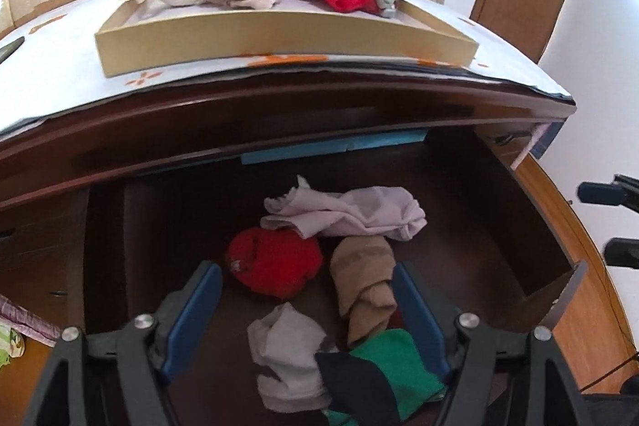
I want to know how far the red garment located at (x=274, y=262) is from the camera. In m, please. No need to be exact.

0.20 m

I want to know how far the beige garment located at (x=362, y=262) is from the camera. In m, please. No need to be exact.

0.20 m

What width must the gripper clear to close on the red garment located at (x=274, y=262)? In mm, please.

71 mm

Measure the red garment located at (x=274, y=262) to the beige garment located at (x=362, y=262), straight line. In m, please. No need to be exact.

0.07 m

